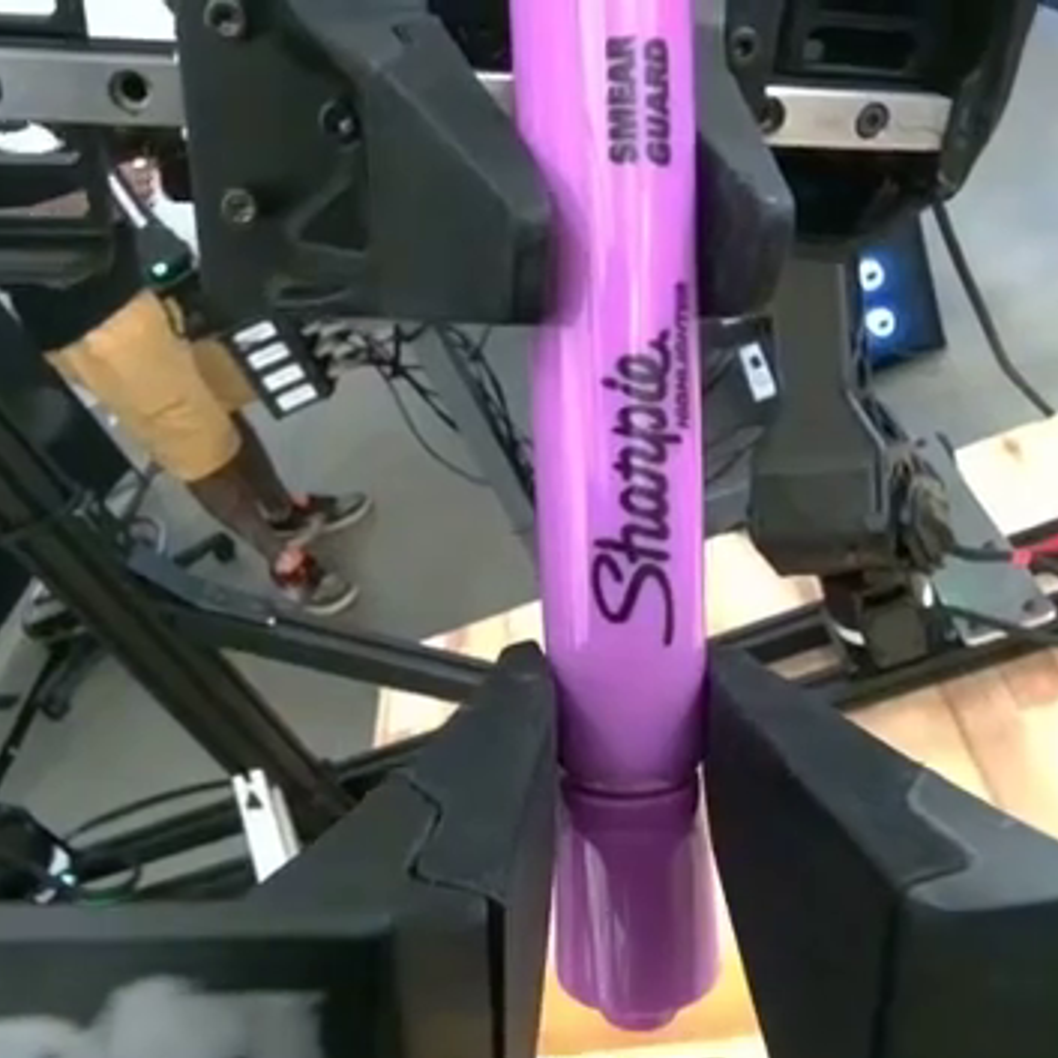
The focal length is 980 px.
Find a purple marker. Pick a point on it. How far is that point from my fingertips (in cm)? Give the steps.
Where the fingertips would meet: pixel (644, 698), depth ≈ 10.9 cm
Purple marker: pixel (606, 115), depth ≈ 8.8 cm
Forward = object depth - fingertip depth = 8.8 - 10.9 = -2.1 cm
Right of the fingertips ≈ -0.5 cm
Down from the fingertips ≈ -5.6 cm
Straight-line distance = √(forward² + right² + down²) = √((-2.1)² + (-0.5)² + (-5.6)²) = 6.0 cm
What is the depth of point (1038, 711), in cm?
50.8
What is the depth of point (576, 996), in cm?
10.3
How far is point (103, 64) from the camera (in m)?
0.135
